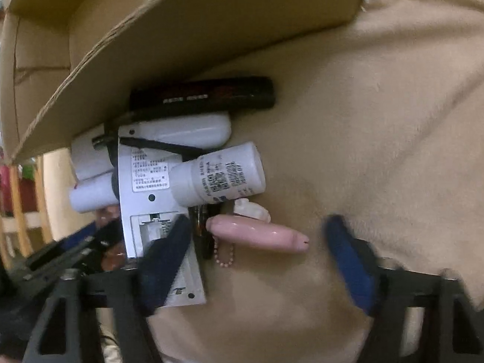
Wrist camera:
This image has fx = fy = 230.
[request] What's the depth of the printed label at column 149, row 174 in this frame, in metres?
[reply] 0.128m.
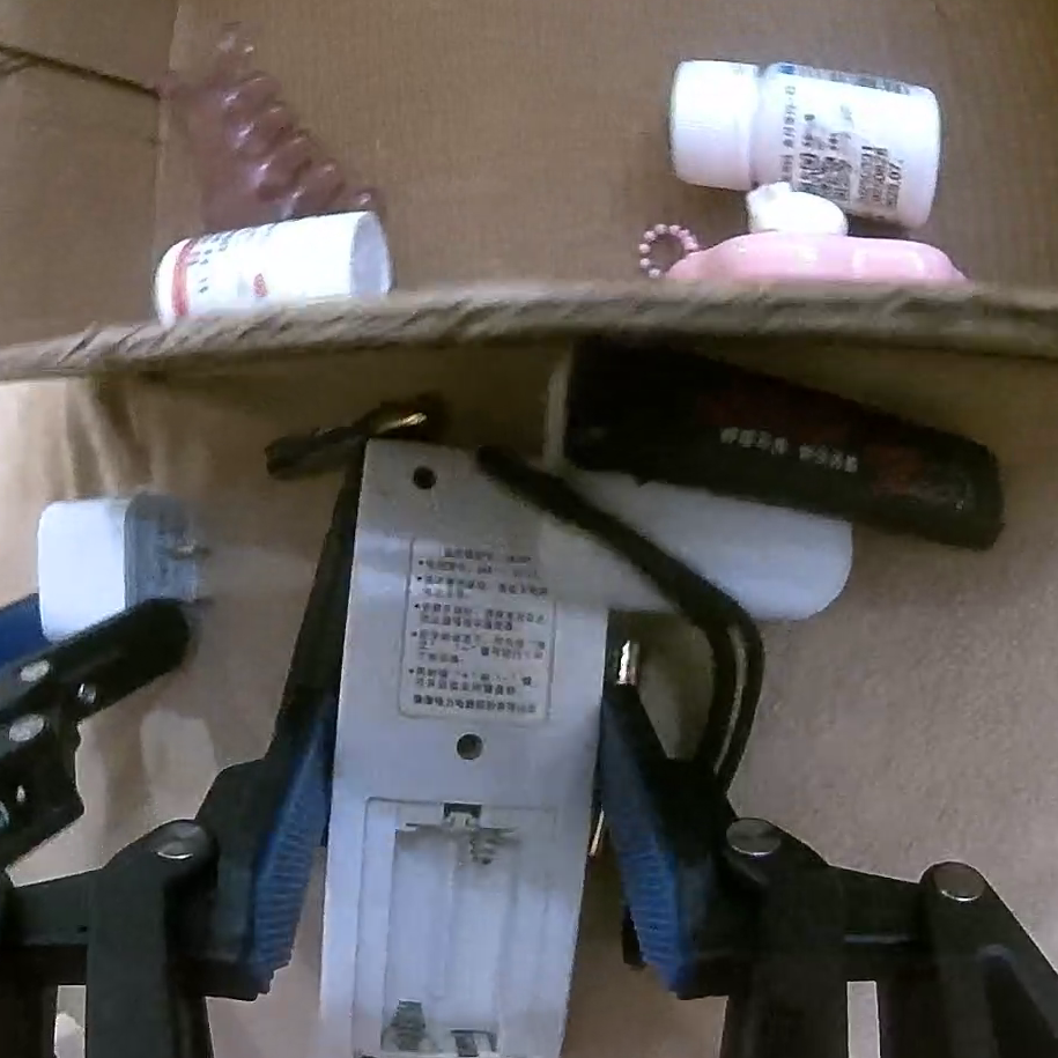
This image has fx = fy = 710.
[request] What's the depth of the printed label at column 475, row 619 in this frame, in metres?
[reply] 0.107m.
